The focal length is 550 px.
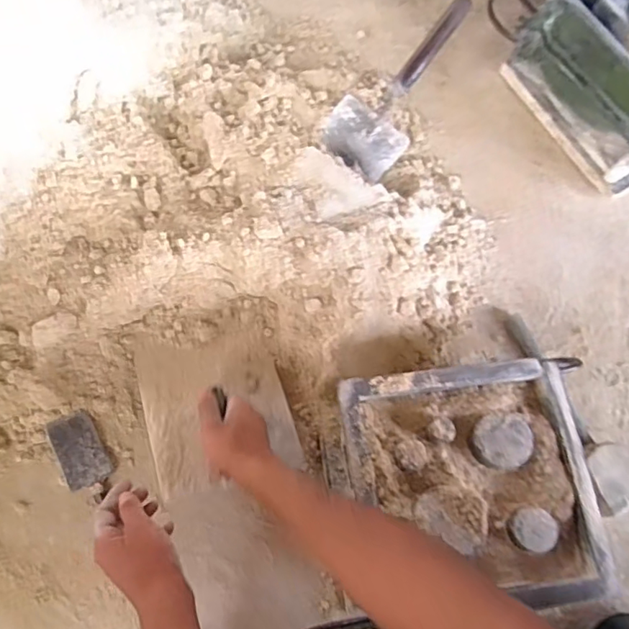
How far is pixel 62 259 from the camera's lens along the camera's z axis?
2.131 feet

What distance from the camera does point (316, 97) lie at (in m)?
0.79

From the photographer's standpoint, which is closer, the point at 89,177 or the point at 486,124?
the point at 89,177

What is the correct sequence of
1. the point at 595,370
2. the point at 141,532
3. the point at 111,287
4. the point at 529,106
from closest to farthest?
the point at 141,532
the point at 111,287
the point at 595,370
the point at 529,106

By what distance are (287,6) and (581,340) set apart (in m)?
0.66

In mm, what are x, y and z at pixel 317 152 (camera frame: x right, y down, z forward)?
(0, -197, 714)

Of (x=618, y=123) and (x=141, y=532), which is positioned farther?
(x=618, y=123)

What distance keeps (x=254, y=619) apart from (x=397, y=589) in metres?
0.30

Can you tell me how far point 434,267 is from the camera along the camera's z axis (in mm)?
727

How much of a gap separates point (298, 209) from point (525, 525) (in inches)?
16.71

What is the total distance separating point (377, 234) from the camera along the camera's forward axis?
0.67 meters

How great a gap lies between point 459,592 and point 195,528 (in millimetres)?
350

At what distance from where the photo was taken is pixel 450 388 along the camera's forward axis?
1.926 feet

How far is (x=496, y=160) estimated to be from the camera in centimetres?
84.1

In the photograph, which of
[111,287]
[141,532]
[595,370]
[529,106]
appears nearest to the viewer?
[141,532]

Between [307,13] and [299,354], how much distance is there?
0.56m

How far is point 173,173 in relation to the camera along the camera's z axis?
0.71 m

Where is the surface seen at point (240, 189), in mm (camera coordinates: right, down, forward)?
(-98, -155, 712)

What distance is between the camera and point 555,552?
0.57 meters

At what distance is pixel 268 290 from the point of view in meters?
0.67

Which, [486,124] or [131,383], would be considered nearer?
[131,383]

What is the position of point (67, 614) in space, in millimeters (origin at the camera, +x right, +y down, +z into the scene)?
(-280, 340, 556)

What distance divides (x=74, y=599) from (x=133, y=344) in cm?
30.7
